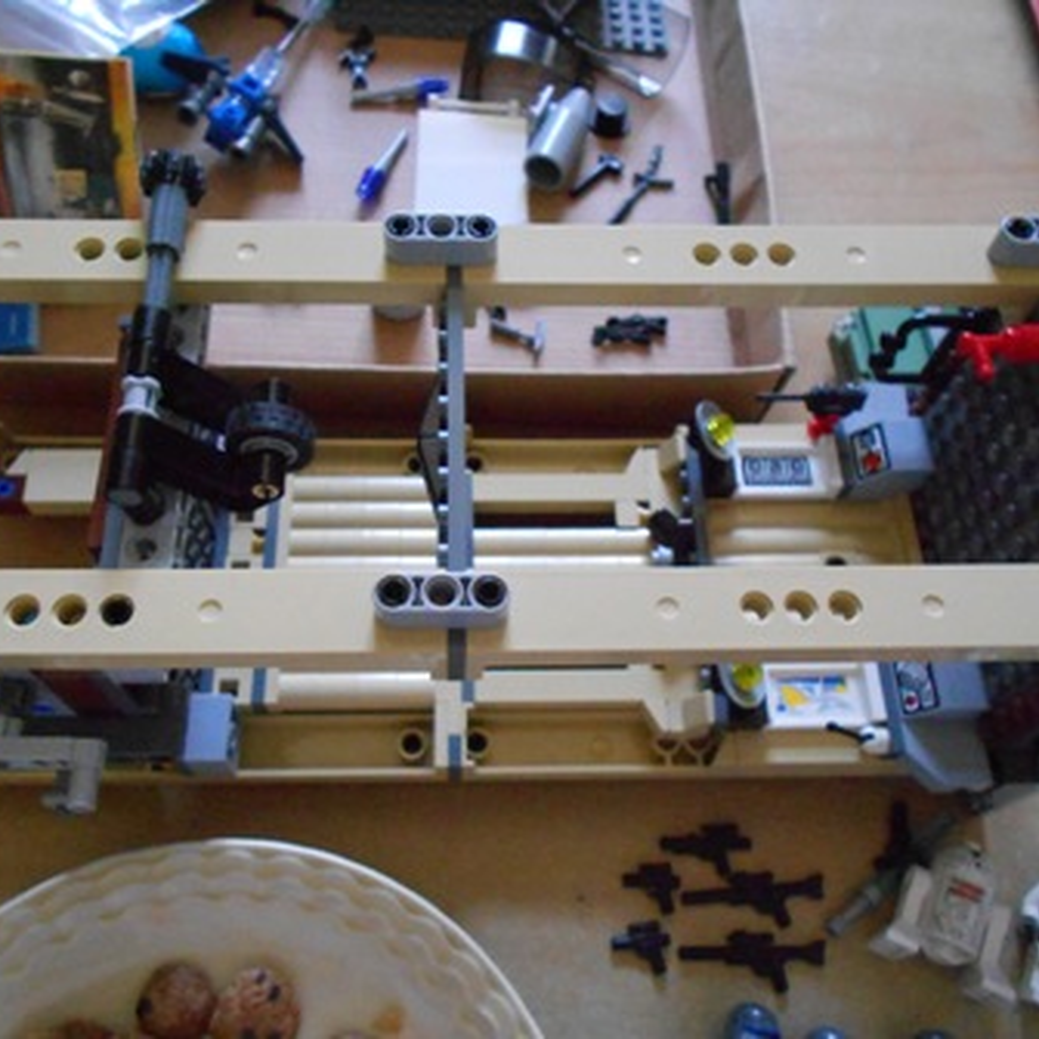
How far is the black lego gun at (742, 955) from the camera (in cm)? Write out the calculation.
Edges: (680, 946), (820, 967)
Physical size ≈ 3.5 cm
Size in the image = √((820 − 680)² + (967 − 946)²) = 142 px
Focal length ≈ 1040 px
Depth = focal length × physical size / size in the image = 1040 × 3.5 / 142 = 25.6 cm
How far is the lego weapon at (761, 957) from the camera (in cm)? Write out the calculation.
Edges: (679, 946), (820, 967)
Physical size ≈ 3.5 cm
Size in the image = √((820 − 679)² + (967 − 946)²) = 143 px
Depth = focal length × physical size / size in the image = 1040 × 3.5 / 143 = 25.5 cm
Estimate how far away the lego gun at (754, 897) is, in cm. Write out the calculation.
Edges: (680, 892), (823, 898)
Physical size ≈ 3.6 cm
Size in the image = √((823 − 680)² + (898 − 892)²) = 143 px
Depth = focal length × physical size / size in the image = 1040 × 3.6 / 143 = 26.2 cm
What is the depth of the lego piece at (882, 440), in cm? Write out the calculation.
Edges: (875, 381), (875, 500)
Physical size ≈ 3.3 cm
Size in the image = 500 − 381 = 119 px
Depth = focal length × physical size / size in the image = 1040 × 3.3 / 119 = 28.8 cm
